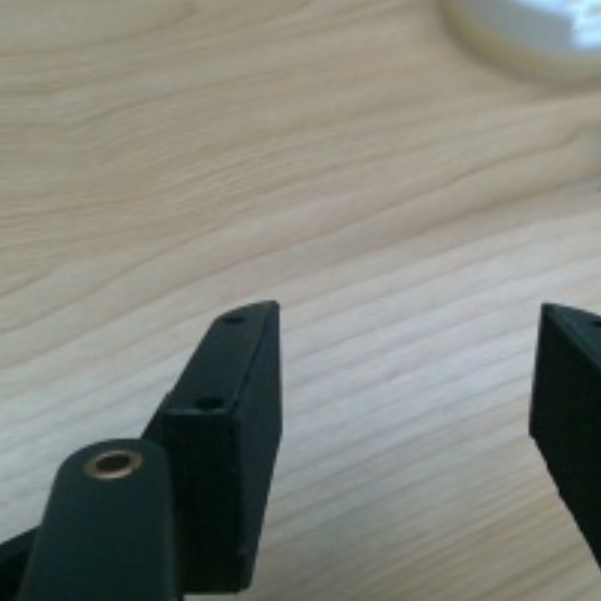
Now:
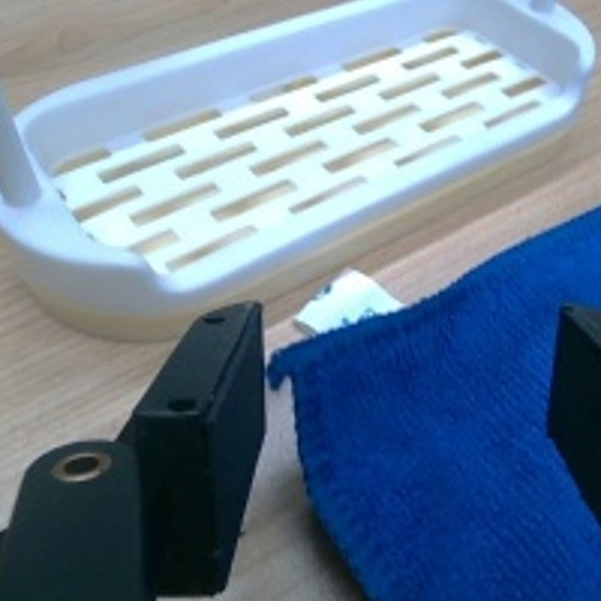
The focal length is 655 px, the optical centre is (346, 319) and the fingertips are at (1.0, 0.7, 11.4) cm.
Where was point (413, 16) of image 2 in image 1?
out of view
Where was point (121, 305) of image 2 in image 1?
[541, 45]
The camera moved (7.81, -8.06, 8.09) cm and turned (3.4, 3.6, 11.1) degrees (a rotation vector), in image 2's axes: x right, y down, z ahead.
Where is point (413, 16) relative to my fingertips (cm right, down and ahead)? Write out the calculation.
In image 1: out of view, so can't triangulate
Estimated depth ~ 20.2 cm
Right of the camera = (x - centre x) * depth / focal length = (413 - 346) * 20.2 / 655 = 2.1 cm
Down from the camera = (y - centre y) * depth / focal length = (16 - 319) * 20.2 / 655 = -9.3 cm
Offset = (right, down, depth) - fingertips = (2.1, -9.3, 20.2) - (1.0, 0.7, 11.4) = (1.1, -10.0, 8.8) cm
Between the fingers? no
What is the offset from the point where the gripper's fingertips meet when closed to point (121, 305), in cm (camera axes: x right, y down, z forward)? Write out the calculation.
In image 1: (541, 45)
Lens distortion: small
With the camera's turn undone = (541, 45) rotated by (-3.4, -3.6, -11.1) degrees = (443, 66)
Disparity in x = 443 - 121 = 322 px
Pixels from centre = 443 - 346 = 97 px
Depth = (focal length * move right - pixels from centre * move ahead) / disparity = (655 * 7.81 - 97 * 8.09) / 322 = (5115.55 - 784.73) / 322 = 4330.82 / 322 = 13.4 cm
Right of the camera = (x - centre x) * depth / focal length = (121 - 346) * 13.4 / 655 = -4.6 cm
Down from the camera = (y - centre y) * depth / focal length = (305 - 319) * 13.4 / 655 = -0.3 cm
Offset = (right, down, depth) - fingertips = (-4.6, -0.3, 13.4) - (1.0, 0.7, 11.4) = (-5.6, -1.0, 2.0) cm
Between the fingers? no
